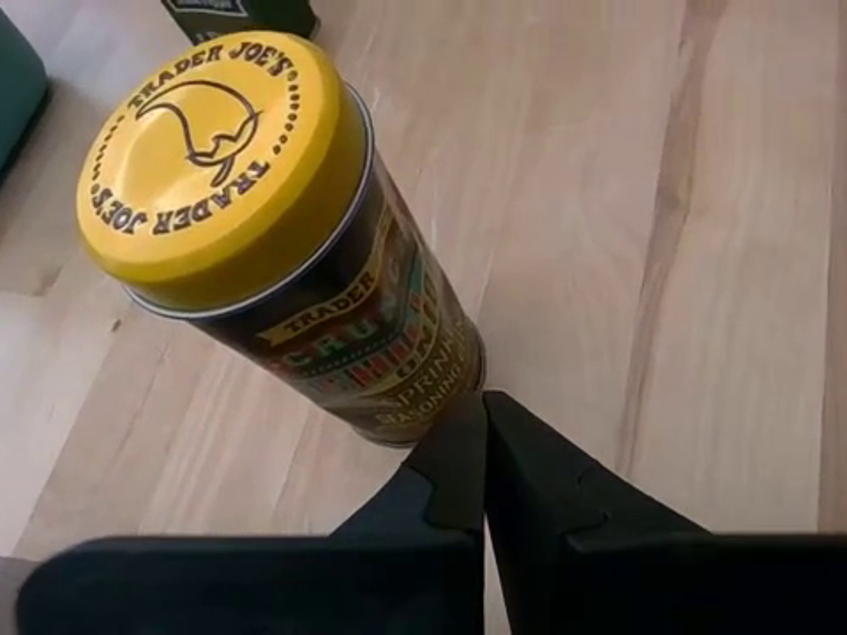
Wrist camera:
Question: In an unaltered print of this photo, which half, right or left, should you tell a friend to check for the yellow lid?
Answer: Left

Question: If the camera had to dodge the yellow lid, which way should it dodge, right or left?
Answer: Right

Question: To push the yellow-topped jar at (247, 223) off the farther of the photo's left and right edges, which side of it do I poke, right or left?
Answer: Left

Question: Moving the yellow-topped jar away from the photo's centre by pushing: which side is the pusher on, right or left?
Answer: Right

